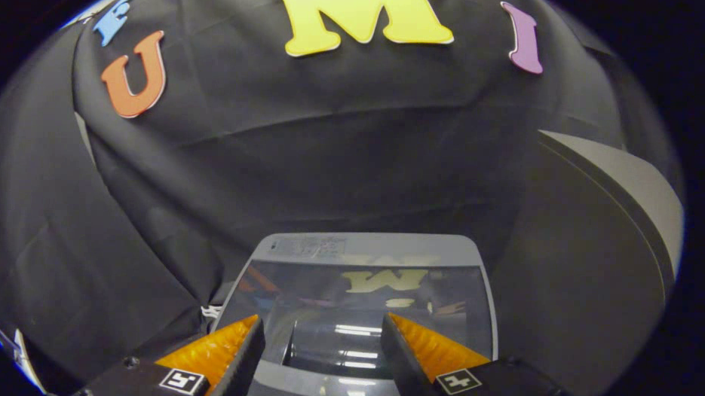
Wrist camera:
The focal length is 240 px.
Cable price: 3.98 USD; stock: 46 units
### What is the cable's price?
The cable's price is 3.98 USD.

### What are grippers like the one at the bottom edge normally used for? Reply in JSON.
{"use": "grasping and holding objects"}

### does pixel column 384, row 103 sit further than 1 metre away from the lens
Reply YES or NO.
NO

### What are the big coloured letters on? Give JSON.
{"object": "coloured letters", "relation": "on", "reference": "black cloth"}

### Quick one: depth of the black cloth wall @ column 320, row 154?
Around 0.586 metres

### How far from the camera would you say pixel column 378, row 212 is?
Around 0.674 metres

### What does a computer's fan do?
It cools the components.

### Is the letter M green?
No, the M is yellow.

